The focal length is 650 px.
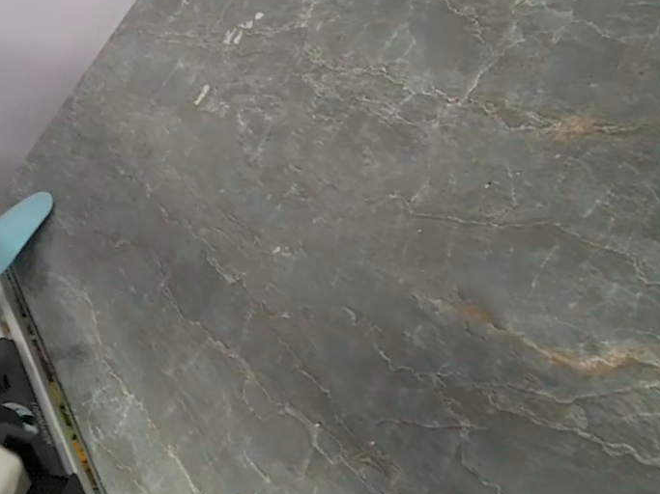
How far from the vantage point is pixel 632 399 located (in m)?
0.301

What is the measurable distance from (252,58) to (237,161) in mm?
80

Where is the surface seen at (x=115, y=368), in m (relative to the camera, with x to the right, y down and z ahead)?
(-0.157, 0.083, 0.448)

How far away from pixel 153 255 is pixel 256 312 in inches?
4.40

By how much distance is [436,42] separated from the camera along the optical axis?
1.377ft

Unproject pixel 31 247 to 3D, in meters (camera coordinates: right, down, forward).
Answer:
(-0.273, 0.000, 0.552)

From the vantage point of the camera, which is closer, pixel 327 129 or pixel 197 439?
pixel 197 439

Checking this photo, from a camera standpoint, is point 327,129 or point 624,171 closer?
point 624,171

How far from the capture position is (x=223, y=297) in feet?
1.391

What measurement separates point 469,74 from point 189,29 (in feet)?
0.838

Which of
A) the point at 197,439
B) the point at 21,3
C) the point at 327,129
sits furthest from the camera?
the point at 21,3

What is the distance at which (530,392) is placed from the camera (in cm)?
31.9

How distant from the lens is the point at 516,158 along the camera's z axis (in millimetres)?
367

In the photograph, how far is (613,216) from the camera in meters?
0.334

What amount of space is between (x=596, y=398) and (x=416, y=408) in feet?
0.257

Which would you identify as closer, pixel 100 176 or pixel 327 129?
pixel 327 129

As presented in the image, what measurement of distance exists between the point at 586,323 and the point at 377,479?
0.118m

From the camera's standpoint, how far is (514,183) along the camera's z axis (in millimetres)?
363

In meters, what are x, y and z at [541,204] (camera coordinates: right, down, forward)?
(0.098, -0.017, 0.352)

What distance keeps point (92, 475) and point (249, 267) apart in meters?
0.185

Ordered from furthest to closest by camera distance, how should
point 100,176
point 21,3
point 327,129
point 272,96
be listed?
point 21,3 > point 100,176 > point 272,96 > point 327,129

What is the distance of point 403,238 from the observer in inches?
14.96

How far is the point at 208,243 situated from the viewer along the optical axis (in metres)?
0.449
